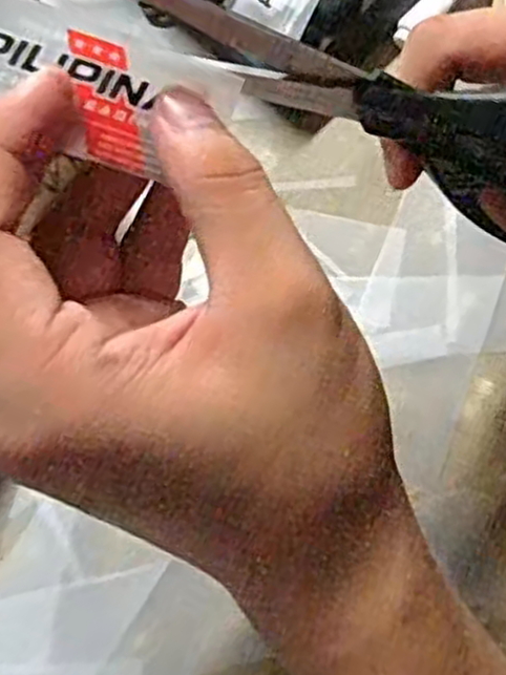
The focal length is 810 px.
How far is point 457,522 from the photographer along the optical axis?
29.5 centimetres

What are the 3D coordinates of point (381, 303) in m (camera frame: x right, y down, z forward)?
(0.050, -0.013, 0.314)

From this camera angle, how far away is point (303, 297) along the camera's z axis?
0.570 ft

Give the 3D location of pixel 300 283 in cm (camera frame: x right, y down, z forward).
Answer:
(1.1, -1.2, 17.4)

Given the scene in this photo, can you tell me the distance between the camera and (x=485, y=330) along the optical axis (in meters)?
0.308

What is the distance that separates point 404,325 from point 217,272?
152 mm

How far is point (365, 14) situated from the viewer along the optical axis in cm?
30.7

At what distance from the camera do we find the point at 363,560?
7.50 inches

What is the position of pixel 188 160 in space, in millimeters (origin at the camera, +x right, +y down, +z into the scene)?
(-14, -39, 179)

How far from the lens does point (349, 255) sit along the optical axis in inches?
12.44

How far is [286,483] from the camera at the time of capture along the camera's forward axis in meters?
0.179

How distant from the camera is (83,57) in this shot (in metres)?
0.188

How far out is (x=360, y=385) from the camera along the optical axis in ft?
0.607
